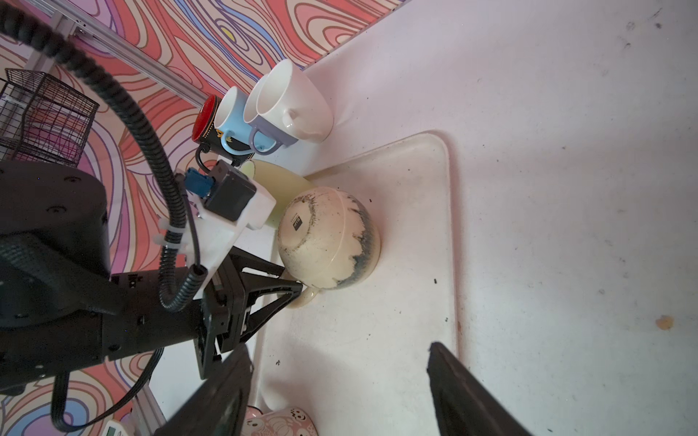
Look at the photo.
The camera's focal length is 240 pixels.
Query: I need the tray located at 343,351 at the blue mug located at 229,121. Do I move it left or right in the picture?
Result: left
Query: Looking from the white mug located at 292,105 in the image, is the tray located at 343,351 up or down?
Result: down
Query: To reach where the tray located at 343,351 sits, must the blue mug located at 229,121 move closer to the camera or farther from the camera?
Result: closer
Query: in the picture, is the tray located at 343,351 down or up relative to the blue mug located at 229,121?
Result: down
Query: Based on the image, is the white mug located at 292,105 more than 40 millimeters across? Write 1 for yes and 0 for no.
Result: 1
